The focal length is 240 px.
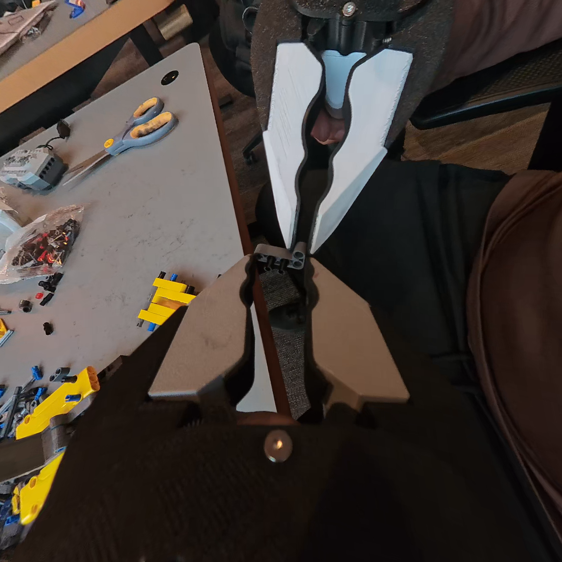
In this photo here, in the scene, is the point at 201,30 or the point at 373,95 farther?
the point at 201,30

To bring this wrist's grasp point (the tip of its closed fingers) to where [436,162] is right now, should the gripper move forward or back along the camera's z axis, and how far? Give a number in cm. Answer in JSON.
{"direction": "forward", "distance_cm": 13.9}

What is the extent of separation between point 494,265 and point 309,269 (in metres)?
0.197

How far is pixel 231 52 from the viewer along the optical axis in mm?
767

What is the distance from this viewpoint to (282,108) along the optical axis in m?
0.122

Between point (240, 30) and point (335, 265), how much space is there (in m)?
0.857

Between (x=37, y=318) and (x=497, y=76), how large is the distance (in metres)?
0.532

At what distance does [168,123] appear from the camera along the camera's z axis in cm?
32.9

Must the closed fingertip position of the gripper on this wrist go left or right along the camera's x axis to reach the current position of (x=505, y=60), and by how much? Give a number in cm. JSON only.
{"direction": "right", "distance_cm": 19.8}

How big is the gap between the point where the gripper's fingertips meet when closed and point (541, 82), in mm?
261

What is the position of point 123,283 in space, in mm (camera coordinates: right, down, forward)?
(-172, 3, 257)

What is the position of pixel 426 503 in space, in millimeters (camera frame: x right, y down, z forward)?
(26, 40, 42)

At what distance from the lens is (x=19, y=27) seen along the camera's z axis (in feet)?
1.420

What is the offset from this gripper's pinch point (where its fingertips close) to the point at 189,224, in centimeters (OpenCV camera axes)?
(-10.1, -4.7, 10.8)

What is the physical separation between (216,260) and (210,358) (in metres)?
0.169

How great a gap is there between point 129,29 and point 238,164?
0.907 meters

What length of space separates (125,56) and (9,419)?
3.053m

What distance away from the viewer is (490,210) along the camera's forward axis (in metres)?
0.237

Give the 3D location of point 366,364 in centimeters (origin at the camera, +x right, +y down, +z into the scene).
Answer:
(2.6, 2.5, 7.1)

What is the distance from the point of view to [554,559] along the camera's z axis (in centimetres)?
16.2

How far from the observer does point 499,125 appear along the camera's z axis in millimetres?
917

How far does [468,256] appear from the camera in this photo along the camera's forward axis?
0.237 meters

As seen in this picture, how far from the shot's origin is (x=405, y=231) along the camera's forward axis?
0.262 meters

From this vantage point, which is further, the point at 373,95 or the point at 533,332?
the point at 533,332

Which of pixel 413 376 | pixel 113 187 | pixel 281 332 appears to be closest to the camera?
pixel 413 376

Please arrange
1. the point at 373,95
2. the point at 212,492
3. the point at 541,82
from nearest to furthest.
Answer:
the point at 212,492, the point at 373,95, the point at 541,82

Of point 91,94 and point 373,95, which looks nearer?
point 373,95
